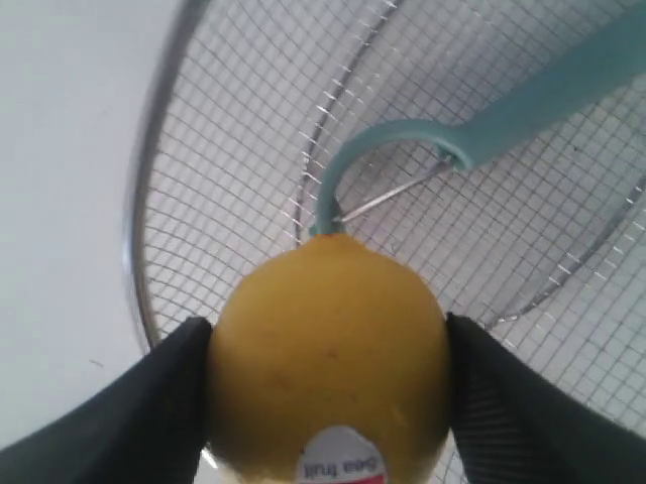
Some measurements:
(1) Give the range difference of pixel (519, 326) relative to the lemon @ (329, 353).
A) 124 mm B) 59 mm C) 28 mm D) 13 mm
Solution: A)
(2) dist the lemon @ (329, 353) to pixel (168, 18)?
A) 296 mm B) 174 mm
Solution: B)
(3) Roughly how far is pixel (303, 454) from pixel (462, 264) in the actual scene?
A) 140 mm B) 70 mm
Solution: A)
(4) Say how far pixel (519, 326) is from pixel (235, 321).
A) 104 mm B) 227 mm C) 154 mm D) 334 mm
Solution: C)
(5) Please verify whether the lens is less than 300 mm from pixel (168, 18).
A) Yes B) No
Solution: A)
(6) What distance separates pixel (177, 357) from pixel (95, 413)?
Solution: 20 mm
